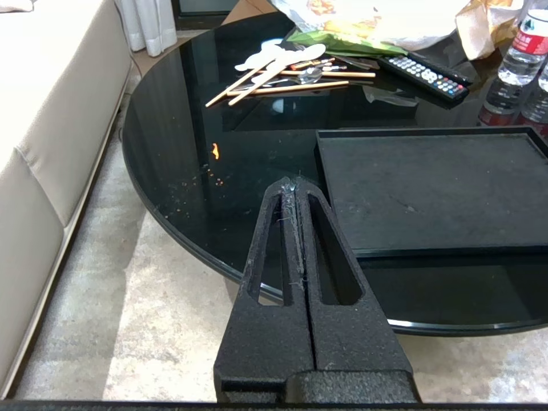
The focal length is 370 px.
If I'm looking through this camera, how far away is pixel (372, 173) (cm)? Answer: 55.7 centimetres, roughly.
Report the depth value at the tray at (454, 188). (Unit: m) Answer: The tray at (454, 188) sits about 0.537 metres away.
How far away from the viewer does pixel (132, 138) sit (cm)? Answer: 61.3 centimetres, roughly.
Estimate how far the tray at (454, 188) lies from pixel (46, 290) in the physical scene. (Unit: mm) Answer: They're about 768 millimetres apart.
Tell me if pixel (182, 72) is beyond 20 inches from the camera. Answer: yes
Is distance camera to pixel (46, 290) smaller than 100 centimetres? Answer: yes
